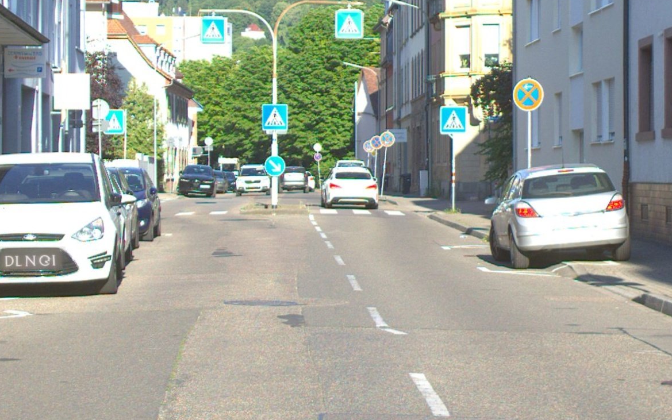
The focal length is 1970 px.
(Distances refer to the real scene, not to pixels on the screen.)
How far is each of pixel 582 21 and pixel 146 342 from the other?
30726 millimetres

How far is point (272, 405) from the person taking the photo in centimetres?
1189

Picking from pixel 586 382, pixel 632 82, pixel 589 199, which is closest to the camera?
pixel 586 382

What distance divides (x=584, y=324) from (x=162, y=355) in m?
5.23

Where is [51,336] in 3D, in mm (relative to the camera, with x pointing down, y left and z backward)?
(1087, 2462, -17074)

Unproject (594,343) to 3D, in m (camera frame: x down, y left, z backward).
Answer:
(1.13, -2.20, -16.79)

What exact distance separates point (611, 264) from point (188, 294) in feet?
26.7

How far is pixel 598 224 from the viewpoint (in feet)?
91.5

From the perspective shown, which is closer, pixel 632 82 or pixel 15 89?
pixel 632 82

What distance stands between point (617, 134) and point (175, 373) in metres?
28.6

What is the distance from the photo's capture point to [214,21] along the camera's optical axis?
63.7 meters

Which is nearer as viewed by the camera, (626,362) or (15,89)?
(626,362)

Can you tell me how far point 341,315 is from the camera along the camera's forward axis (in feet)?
61.2

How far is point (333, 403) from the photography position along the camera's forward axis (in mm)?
12170

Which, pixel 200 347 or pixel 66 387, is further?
pixel 200 347

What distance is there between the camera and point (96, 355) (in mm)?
15103

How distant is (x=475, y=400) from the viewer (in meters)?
12.5

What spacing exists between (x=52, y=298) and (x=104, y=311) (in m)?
1.88

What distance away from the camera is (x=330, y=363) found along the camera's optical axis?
14.5 m

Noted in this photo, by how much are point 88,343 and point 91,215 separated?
5833mm

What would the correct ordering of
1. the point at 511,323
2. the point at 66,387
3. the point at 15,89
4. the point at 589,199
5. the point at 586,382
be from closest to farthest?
1. the point at 66,387
2. the point at 586,382
3. the point at 511,323
4. the point at 589,199
5. the point at 15,89

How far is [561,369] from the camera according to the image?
48.4 feet

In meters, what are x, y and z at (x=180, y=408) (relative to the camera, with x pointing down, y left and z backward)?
(1.17, 0.92, -11.69)
